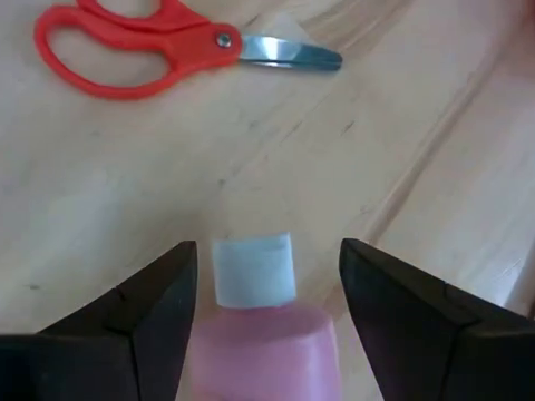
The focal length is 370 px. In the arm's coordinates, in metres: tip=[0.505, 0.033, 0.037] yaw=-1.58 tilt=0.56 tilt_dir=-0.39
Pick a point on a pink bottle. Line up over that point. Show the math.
Pink bottle: at (262, 346)
Where the gripper would land: (271, 259)
Error right in the image ≈ -0.005 m
Error up in the image ≈ -0.025 m
Image right, in the arm's axes = (cos(yaw), sin(yaw)) = (cos(-1.58), sin(-1.58)) = (-0.009, -1.000)
Image up, in the arm's axes = (-sin(yaw), cos(yaw)) = (1.000, -0.009)
Move = error right × image right + error up × image up = -0.005 × (-0.009, -1.000) + (-0.025) × (1.000, -0.009) = (-0.025, 0.005) m
New position = tip + move = (0.505, 0.033) + (-0.025, 0.005) = (0.480, 0.038) m
Distance to move = √((-0.025)² + 0.005²) = 0.025 m
Already lined up (within 0.02 m)? 0.025 ≥ 0.02, so no
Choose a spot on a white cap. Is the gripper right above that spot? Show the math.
White cap: at (255, 280)
Where the gripper would land: (271, 259)
Error right in the image ≈ -0.005 m
Error up in the image ≈ -0.007 m
Image right, in the arm's axes = (cos(yaw), sin(yaw)) = (cos(-1.58), sin(-1.58)) = (-0.009, -1.000)
Image up, in the arm's axes = (-sin(yaw), cos(yaw)) = (1.000, -0.009)
Move = error right × image right + error up × image up = -0.005 × (-0.009, -1.000) + (-0.007) × (1.000, -0.009) = (-0.007, 0.005) m
New position = tip + move = (0.505, 0.033) + (-0.007, 0.005) = (0.498, 0.038) m
Distance to move = √((-0.007)² + 0.005²) = 0.009 m
Lined up (within 0.02 m)? 0.009 < 0.02, so yes
